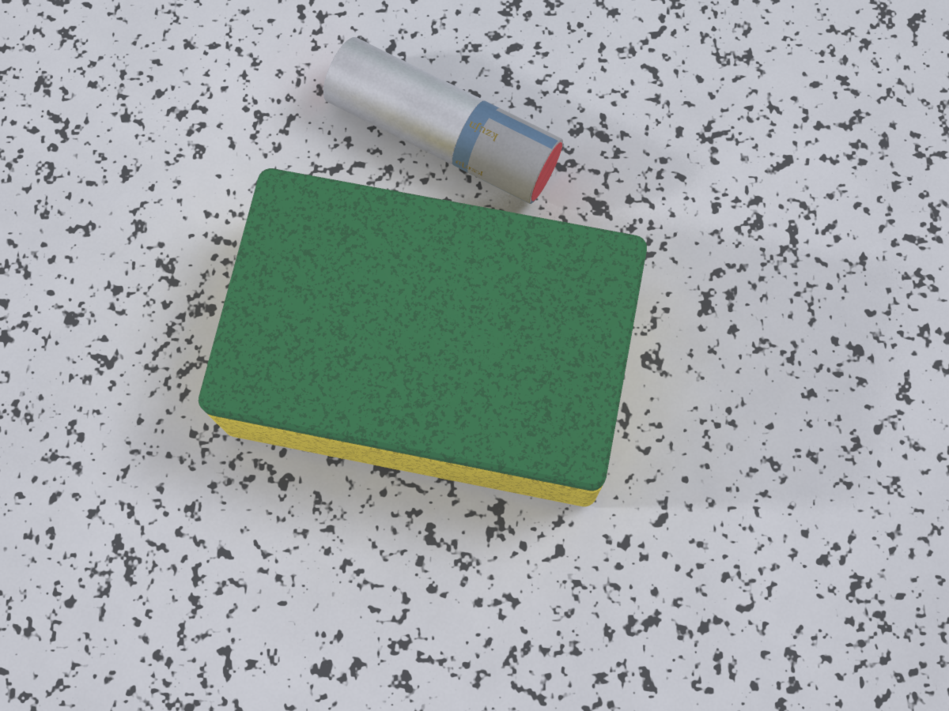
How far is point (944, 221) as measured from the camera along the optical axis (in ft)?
1.192

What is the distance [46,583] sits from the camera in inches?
13.34

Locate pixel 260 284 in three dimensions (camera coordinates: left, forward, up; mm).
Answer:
(57, 325, 19)

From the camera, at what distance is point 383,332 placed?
12.63 inches

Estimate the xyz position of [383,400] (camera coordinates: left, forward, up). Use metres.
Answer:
(0.024, 0.316, -0.012)

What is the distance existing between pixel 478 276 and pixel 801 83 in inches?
5.03

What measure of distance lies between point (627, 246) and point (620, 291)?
1.3 cm

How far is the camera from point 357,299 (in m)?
0.323

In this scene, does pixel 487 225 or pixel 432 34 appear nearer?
pixel 487 225

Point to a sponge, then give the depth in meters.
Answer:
(426, 336), 0.320 meters

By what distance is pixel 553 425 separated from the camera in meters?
0.313

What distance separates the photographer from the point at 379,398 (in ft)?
1.037

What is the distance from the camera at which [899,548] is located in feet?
1.108

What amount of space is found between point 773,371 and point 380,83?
140 mm

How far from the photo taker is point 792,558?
13.29 inches

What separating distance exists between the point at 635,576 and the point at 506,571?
35mm

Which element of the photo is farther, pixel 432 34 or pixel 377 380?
pixel 432 34
